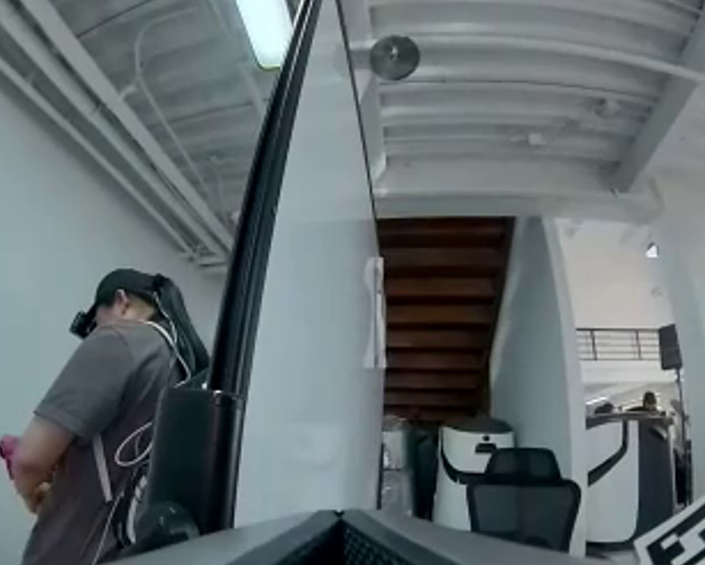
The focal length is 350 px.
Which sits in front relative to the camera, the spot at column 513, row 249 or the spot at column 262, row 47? The spot at column 262, row 47.
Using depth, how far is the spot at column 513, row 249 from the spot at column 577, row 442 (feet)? 4.7 feet.
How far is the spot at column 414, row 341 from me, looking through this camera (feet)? 9.9 feet.
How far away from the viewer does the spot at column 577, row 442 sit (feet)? 5.2 feet.
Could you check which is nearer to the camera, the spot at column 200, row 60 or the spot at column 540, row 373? The spot at column 200, row 60.
